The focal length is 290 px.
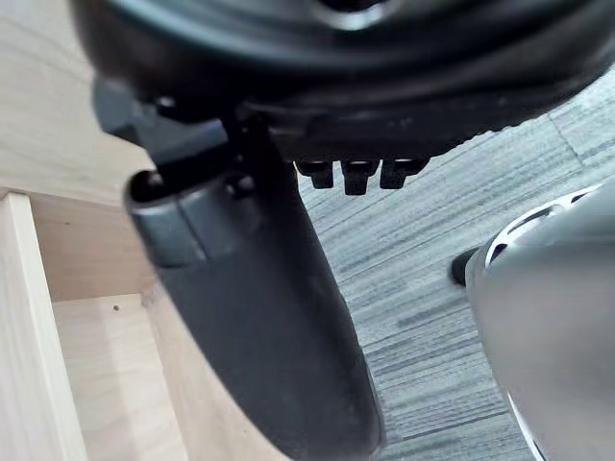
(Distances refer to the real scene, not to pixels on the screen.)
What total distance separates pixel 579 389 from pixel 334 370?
0.422 feet

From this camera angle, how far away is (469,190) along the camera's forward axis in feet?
1.80

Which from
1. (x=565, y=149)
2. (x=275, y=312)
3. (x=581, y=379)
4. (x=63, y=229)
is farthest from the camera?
(x=565, y=149)

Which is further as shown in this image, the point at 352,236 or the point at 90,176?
the point at 352,236

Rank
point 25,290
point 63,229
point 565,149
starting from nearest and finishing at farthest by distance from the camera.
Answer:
point 25,290 < point 63,229 < point 565,149

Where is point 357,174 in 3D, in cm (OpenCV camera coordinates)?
(1.7, -2.3, 11.3)

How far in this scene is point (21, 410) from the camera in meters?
0.27

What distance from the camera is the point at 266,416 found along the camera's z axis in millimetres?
72

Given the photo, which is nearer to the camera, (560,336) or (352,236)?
(560,336)

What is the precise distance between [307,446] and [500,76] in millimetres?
94

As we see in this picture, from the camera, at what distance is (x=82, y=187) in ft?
1.06

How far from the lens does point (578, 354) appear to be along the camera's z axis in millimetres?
127

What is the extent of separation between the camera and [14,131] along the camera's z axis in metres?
0.24

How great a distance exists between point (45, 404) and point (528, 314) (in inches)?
15.09

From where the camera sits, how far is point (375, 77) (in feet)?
0.15

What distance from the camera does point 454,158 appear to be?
562 mm

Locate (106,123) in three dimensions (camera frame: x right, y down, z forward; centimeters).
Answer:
(-3.5, -1.8, 4.8)

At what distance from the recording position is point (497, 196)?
53.0 cm

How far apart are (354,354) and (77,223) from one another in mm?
432

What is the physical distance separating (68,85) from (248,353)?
29.6 centimetres

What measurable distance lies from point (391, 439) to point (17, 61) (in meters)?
0.75

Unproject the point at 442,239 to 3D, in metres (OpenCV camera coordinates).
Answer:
(0.247, 0.012, 0.560)

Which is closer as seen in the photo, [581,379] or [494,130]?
[494,130]
